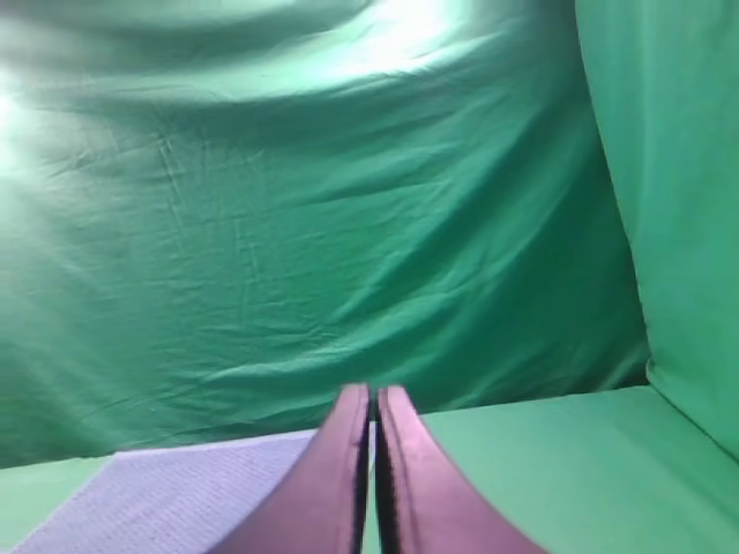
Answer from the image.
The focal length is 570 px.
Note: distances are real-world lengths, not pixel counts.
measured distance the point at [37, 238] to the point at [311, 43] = 49.1cm
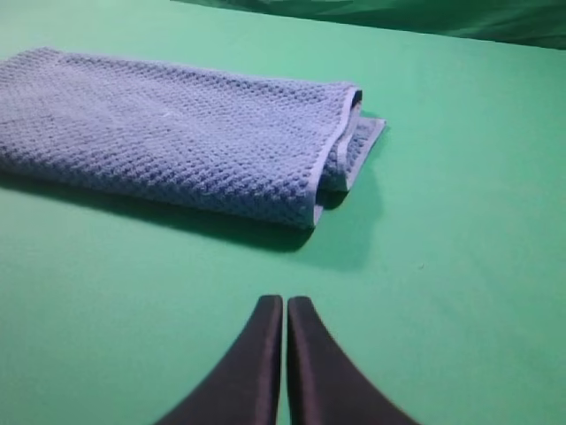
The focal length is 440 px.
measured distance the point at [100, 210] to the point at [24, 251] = 5.9cm
